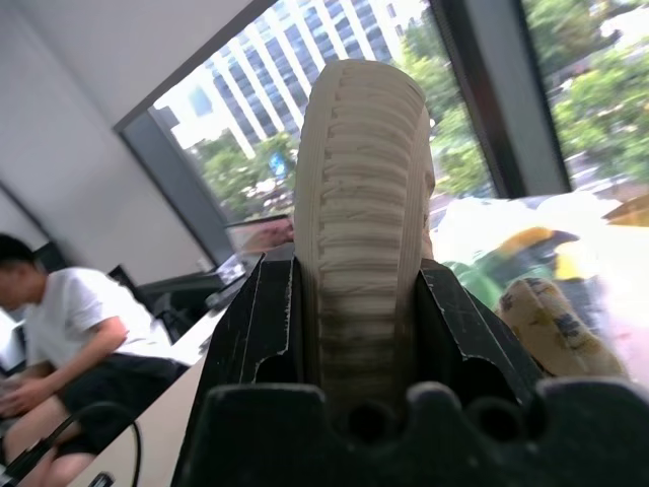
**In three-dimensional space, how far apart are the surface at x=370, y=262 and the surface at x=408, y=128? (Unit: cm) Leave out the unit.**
2.9

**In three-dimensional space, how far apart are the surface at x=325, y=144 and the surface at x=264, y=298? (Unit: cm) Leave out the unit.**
3.2

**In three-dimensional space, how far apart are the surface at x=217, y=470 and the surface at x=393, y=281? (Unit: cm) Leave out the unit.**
4.1

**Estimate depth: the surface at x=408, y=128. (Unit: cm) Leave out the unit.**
8.1

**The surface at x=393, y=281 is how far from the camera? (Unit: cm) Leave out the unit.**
7.3

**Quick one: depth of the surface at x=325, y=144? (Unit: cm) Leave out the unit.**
7.7

